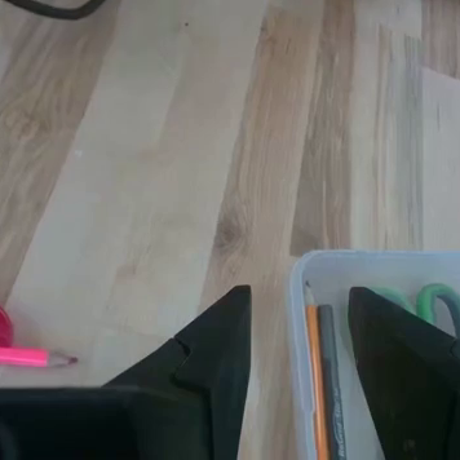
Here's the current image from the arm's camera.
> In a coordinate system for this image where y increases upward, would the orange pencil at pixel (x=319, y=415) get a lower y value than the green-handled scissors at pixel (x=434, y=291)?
Yes.
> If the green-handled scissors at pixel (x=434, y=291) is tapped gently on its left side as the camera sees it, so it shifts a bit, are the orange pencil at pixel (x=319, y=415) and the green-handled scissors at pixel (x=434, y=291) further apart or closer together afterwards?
Further apart.
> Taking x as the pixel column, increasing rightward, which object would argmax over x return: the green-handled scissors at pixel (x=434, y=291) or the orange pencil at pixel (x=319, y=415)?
The green-handled scissors.
